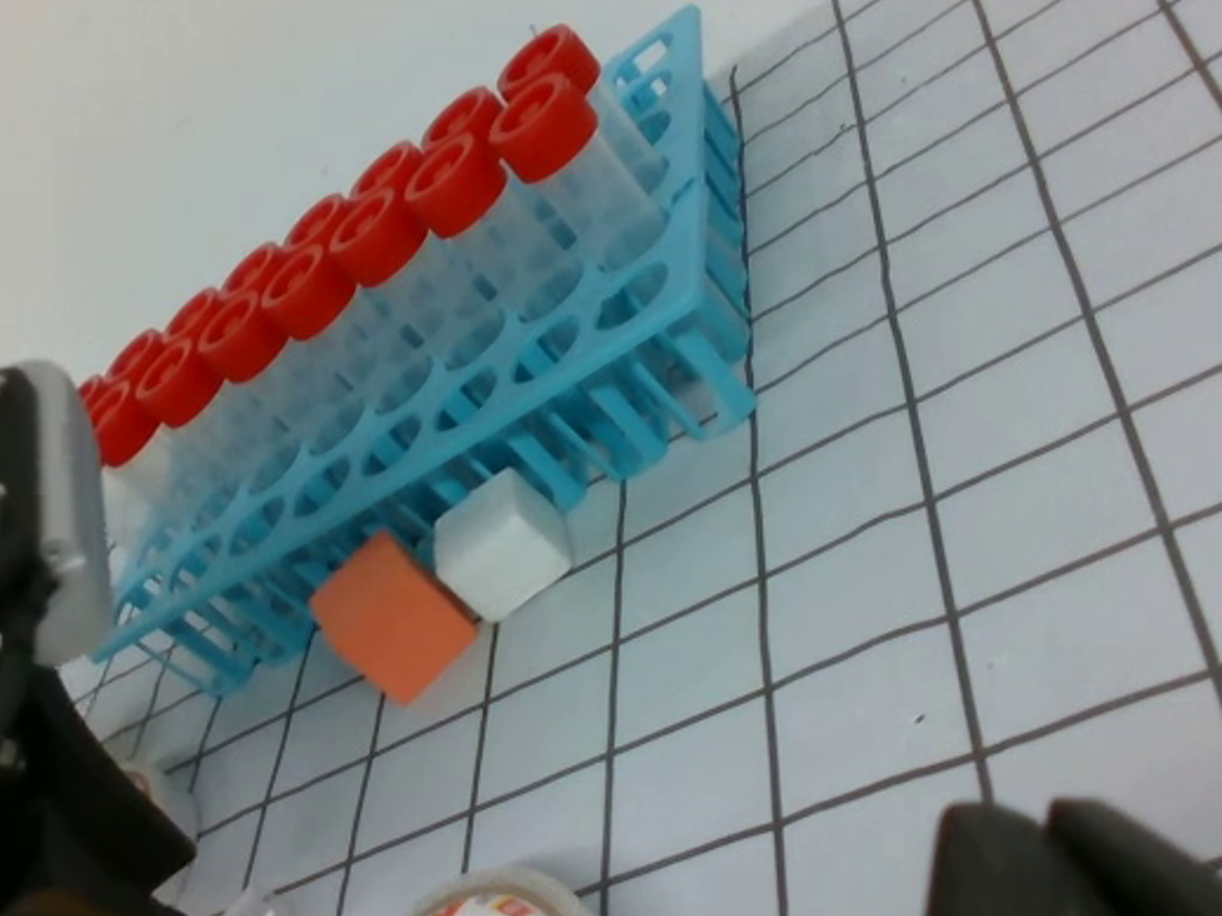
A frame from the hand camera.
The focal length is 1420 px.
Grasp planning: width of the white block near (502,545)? Approx. 43 millimetres
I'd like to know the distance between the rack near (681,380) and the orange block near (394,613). Approx. 115 millimetres
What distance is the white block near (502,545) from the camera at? Approx. 425 millimetres
